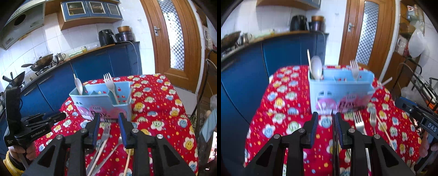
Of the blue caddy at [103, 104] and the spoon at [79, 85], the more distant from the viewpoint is the spoon.
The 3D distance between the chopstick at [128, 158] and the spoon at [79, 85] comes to 27.0 cm.
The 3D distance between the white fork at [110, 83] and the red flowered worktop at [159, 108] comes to 18.9 cm.
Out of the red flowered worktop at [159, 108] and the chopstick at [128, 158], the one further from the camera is the red flowered worktop.
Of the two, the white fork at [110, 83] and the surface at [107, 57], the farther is the surface at [107, 57].
